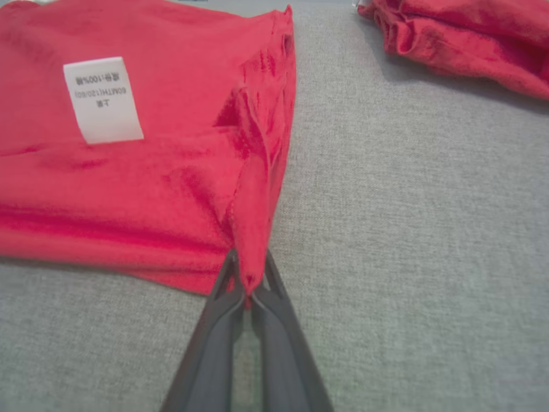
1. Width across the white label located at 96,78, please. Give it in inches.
Around 0.9 in.
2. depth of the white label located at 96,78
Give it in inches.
Around 4.2 in.
